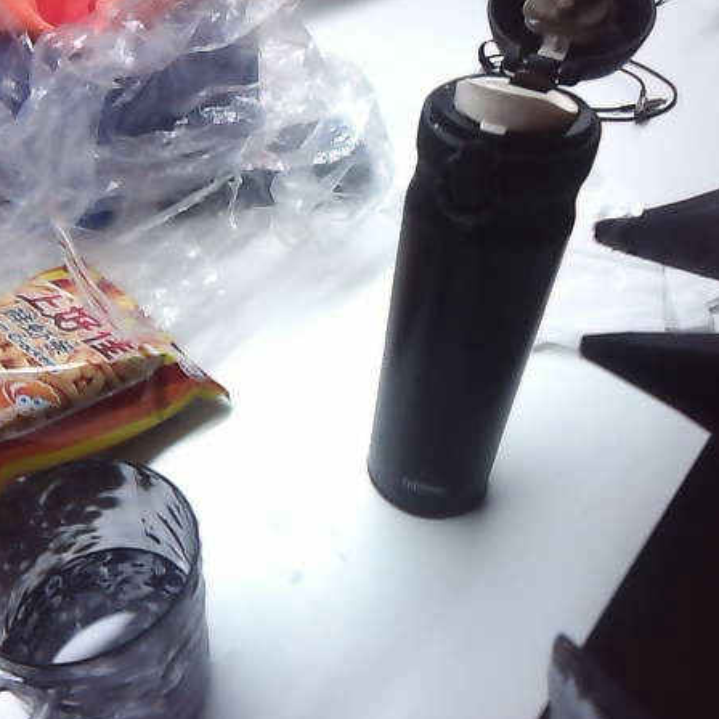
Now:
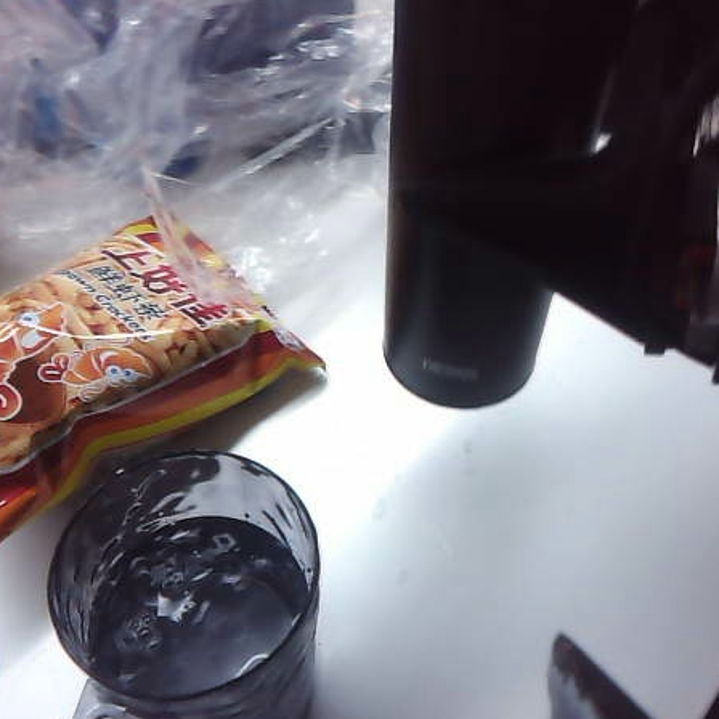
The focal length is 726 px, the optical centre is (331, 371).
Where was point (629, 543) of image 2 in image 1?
[495, 538]
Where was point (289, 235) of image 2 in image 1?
[190, 277]
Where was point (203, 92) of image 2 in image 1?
[113, 152]
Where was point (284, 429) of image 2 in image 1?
[192, 453]
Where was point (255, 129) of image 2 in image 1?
[165, 185]
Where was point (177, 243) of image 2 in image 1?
[90, 287]
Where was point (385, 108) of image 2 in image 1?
[278, 166]
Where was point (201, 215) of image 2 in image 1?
[111, 262]
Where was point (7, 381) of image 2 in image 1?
out of view
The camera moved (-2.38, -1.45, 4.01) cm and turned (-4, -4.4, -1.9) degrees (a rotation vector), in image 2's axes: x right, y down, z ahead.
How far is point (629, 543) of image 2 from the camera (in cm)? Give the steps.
Same point in image 1: (495, 538)
Lens distortion: small
Corrected for the turn = (495, 538) rotated by (4, 4.4, 1.9) degrees = (547, 494)
Shift in x = 547 − 629 = -82 px
Pixels from centre = 547 − 331 = 216 px
Depth = (focal length × move right − pixels from centre × move ahead) / shift = (726 × (-2.38) − 216 × 4.01) / (-82) = (-1727.88 − 866.16) / (-82) = -2594.04 / (-82) = 31.6 cm
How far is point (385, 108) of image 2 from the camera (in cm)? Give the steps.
Same point in image 1: (278, 166)
Lens distortion: small
Corrected for the turn = (278, 166) rotated by (4, 4.4, 1.9) degrees = (341, 110)
Shift in x = 341 − 385 = -44 px
Pixels from centre = 341 − 331 = 10 px
Depth = (focal length × move right − pixels from centre × move ahead) / shift = (726 × (-2.38) − 10 × 4.01) / (-44) = (-1727.88 − 40.1) / (-44) = -1767.98 / (-44) = 40.2 cm
